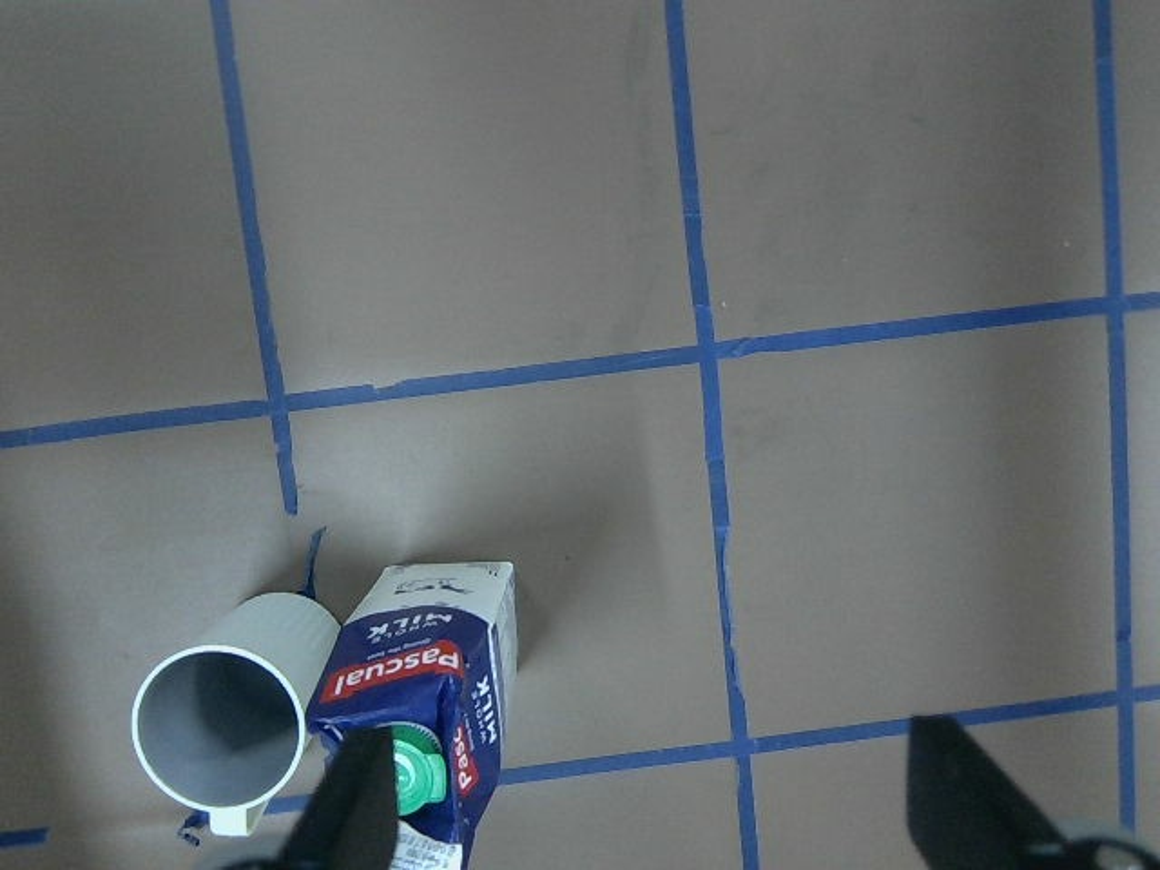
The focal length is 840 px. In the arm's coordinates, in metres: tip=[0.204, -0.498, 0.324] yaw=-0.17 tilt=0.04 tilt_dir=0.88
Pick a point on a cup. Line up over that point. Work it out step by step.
Cup: at (220, 711)
Going straight down, the gripper lands at: (596, 500)
Error right in the image ≈ -0.210 m
Error up in the image ≈ -0.110 m
Image right, in the arm's axes = (cos(yaw), sin(yaw)) = (cos(-0.17), sin(-0.17)) = (0.986, -0.169)
Image up, in the arm's axes = (-sin(yaw), cos(yaw)) = (0.169, 0.986)
Move = error right × image right + error up × image up = -0.210 × (0.986, -0.169) + (-0.110) × (0.169, 0.986) = (-0.226, -0.073) m
New position = tip + move = (0.204, -0.498) + (-0.226, -0.073) = (-0.022, -0.571) m
Distance to move = √((-0.226)² + (-0.073)²) = 0.237 m
Lined up already (within 0.02 m)? 0.237 ≥ 0.02, so no
